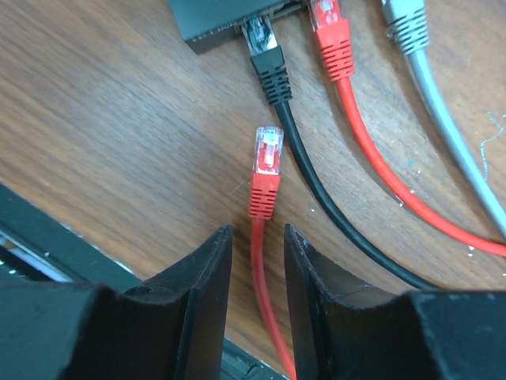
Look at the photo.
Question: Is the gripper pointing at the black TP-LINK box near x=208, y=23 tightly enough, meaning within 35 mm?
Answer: No

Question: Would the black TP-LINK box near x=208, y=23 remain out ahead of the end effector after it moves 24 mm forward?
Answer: Yes

